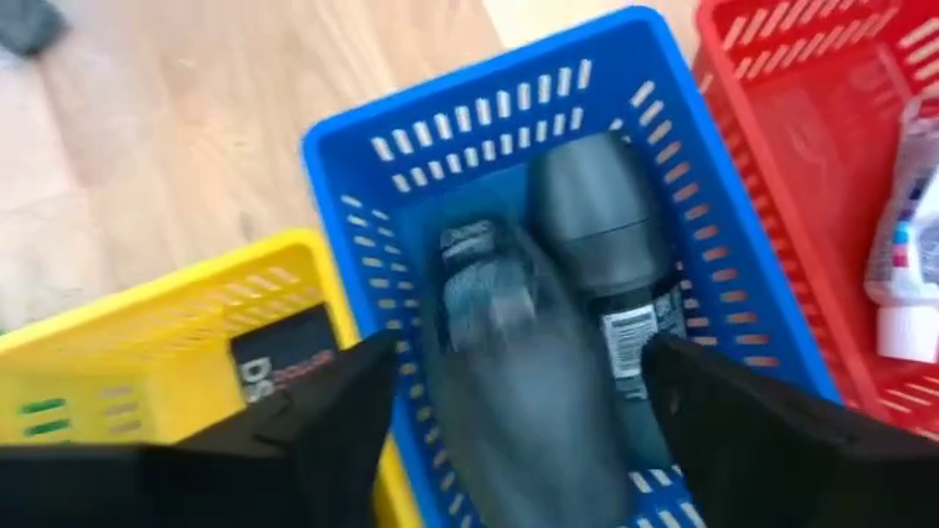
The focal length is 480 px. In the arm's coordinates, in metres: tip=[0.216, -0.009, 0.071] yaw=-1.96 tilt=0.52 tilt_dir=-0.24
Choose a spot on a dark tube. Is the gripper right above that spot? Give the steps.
Dark tube: at (514, 368)
Going straight down, the gripper lands at: (518, 347)
Gap right in the image ≈ -0.002 m
Gap up in the image ≈ -0.006 m
Image right, in the arm's axes = (cos(yaw), sin(yaw)) = (cos(-1.96), sin(-1.96)) = (-0.379, -0.925)
Image up, in the arm's axes = (-sin(yaw), cos(yaw)) = (0.925, -0.379)
Move = gap right * image right + gap up * image up = -0.002 * (-0.379, -0.925) + (-0.006) * (0.925, -0.379) = (-0.005, 0.004) m
Target = tip + move = (0.216, -0.009) + (-0.005, 0.004) = (0.211, -0.005) m
Length of the move = sqrt((-0.005)^2 + 0.004^2) = 0.006 m
Lined up (within 0.02 m)? 0.006 < 0.02, so yes
